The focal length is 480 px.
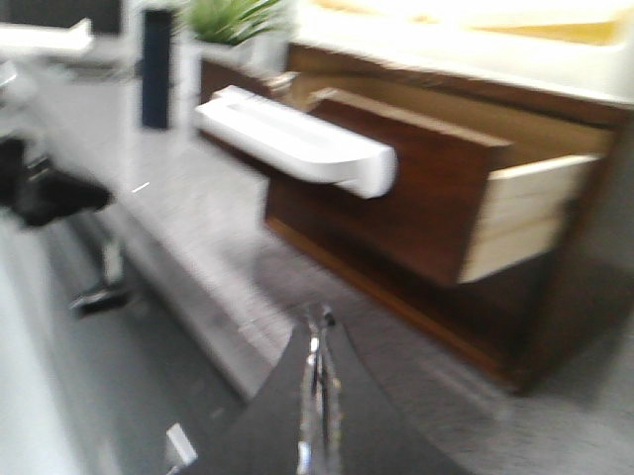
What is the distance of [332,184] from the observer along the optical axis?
31.3 centimetres

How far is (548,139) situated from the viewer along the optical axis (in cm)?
31.8

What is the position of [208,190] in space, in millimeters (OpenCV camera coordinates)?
(-156, -51, 673)

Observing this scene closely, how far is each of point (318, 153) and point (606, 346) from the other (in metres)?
0.336

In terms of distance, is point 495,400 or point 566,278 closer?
point 566,278

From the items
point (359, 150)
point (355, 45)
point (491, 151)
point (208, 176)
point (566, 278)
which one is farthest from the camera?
point (208, 176)

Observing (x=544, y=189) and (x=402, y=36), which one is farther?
(x=402, y=36)

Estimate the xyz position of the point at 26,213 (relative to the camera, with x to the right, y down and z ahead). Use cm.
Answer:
(-24.5, -1.2, 40.8)

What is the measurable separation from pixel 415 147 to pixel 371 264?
206 mm

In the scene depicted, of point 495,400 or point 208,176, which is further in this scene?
point 208,176

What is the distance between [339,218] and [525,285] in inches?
5.35

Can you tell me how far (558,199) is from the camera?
0.904 feet

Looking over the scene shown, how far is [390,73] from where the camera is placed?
0.404 metres

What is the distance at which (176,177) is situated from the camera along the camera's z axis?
27.59 inches

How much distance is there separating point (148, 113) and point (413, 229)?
0.746 metres

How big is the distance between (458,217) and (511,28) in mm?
174

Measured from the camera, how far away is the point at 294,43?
49.1 cm

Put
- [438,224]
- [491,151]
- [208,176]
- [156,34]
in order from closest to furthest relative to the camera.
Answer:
[491,151], [438,224], [208,176], [156,34]

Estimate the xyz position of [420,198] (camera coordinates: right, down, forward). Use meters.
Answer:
(0.053, -0.015, 0.259)

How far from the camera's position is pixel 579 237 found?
29.7cm

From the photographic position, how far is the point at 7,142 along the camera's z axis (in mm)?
424

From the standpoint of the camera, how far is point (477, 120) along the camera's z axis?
35.6 cm

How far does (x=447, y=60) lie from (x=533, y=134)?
9.0 centimetres
